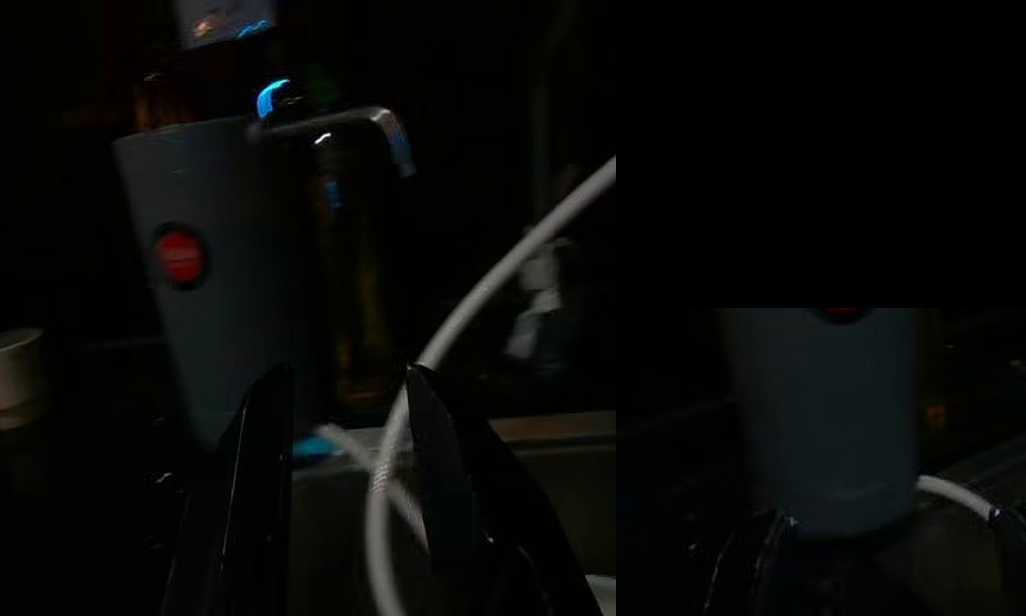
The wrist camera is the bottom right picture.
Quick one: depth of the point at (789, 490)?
0.402 m from the camera.
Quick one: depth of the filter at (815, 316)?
0.336 m from the camera.
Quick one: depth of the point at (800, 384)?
0.358 m from the camera.
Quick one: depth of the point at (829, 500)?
0.401 m from the camera.
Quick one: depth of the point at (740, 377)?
0.375 m from the camera.
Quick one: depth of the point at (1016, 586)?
0.094 m from the camera.
